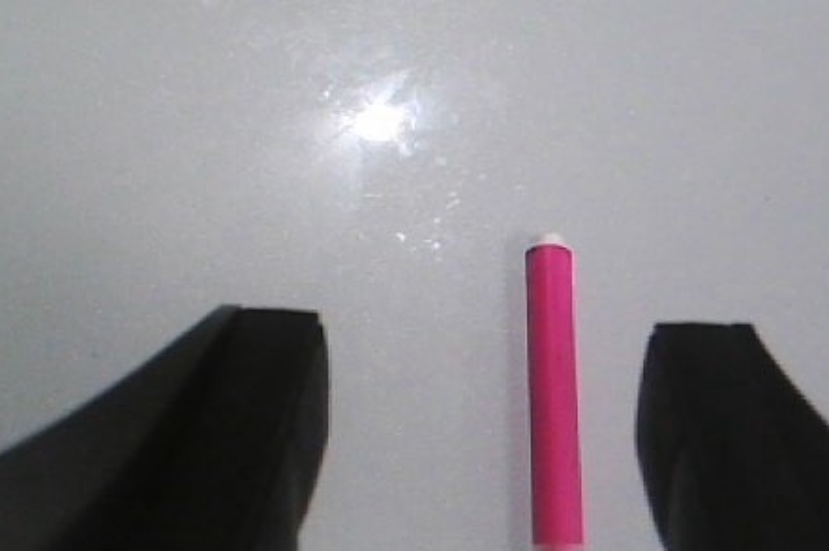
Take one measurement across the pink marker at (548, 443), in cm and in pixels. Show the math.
Actual size: about 1.5 cm
Edge pixels: (530, 444), (579, 443)
Apparent size = sqrt((579 - 530)^2 + (444 - 443)^2) = 49 px
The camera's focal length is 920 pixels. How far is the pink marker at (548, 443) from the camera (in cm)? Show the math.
Distance from the camera = focal length * actual size / apparent size = 920 * 1.5 / 49 = 28.2 cm
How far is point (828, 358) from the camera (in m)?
0.307
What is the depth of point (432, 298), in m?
0.314
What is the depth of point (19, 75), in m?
0.348
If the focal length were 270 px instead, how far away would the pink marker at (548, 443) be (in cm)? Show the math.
Distance from the camera = focal length * actual size / apparent size = 270 * 1.5 / 49 = 8.3 cm
